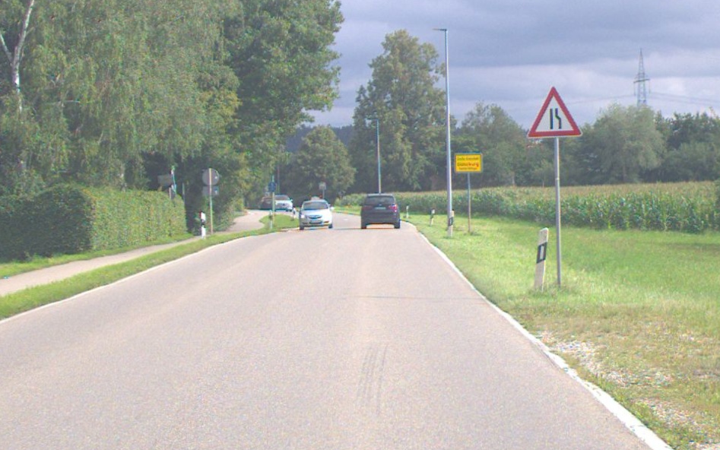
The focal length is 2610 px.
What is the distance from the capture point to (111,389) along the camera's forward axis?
1982cm

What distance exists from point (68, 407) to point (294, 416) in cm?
188

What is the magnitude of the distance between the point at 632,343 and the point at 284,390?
6.54 meters

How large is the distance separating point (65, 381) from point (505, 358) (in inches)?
180

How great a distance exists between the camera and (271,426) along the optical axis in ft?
54.9

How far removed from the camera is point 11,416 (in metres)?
17.5

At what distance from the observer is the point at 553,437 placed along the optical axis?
52.5ft

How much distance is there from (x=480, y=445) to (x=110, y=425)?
8.85ft

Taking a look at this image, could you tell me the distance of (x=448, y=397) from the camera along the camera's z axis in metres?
18.9

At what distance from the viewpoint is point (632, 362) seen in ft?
74.3

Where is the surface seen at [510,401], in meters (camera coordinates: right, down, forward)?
(1.08, 1.26, 18.71)

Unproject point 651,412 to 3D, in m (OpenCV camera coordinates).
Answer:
(2.01, 1.29, 17.95)

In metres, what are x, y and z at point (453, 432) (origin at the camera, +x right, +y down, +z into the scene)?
(0.58, 1.28, 16.21)

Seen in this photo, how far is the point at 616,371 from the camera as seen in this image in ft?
72.1

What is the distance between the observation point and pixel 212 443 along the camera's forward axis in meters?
15.6

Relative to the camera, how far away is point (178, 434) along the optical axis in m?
16.0

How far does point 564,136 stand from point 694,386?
17.6 meters
